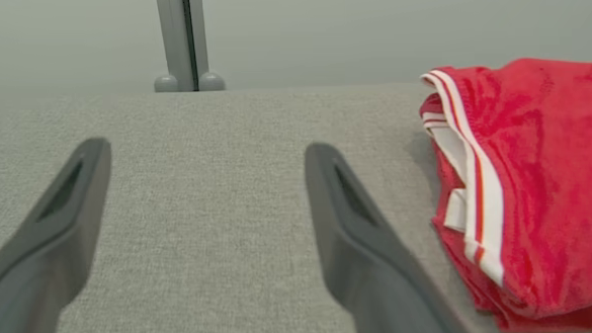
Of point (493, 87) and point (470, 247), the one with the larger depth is point (493, 87).
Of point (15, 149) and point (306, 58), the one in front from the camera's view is point (15, 149).
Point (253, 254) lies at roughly 27.9 cm from the camera.
